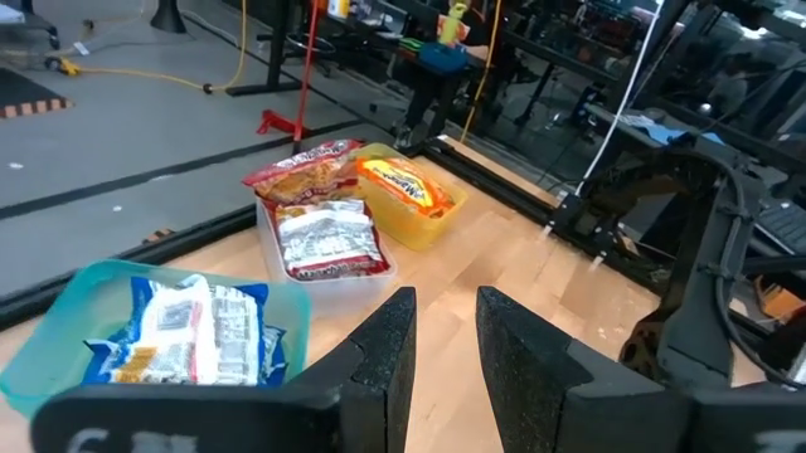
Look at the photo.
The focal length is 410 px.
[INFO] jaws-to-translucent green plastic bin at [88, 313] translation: Left: 0.28 m, down: 0.13 m and forward: 0.20 m
